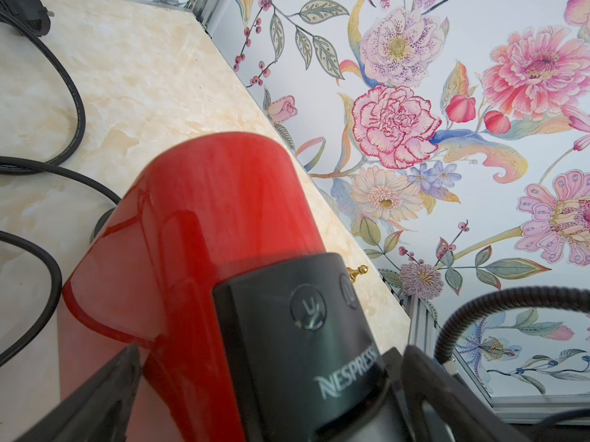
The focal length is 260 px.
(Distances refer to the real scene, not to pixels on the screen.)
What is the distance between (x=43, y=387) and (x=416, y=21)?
1.948 feet

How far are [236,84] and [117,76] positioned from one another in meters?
0.222

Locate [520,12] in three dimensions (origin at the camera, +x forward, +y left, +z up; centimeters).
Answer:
(37.8, -30.4, 26.5)

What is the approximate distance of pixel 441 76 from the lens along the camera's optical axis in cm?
44.0

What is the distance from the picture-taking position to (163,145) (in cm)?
31.3

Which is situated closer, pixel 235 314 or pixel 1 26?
pixel 235 314

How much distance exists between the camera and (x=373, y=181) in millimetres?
555

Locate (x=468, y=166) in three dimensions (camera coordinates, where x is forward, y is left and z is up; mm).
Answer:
(478, -293, 88)

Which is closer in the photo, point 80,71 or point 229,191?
point 229,191

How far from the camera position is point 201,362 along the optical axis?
83mm

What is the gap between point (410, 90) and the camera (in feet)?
1.525

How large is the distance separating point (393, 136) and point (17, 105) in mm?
525

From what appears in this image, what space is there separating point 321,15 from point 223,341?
549 millimetres

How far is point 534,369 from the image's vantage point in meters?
0.584

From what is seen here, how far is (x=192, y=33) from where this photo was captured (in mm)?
457

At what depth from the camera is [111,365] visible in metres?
0.075

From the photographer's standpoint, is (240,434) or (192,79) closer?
(240,434)
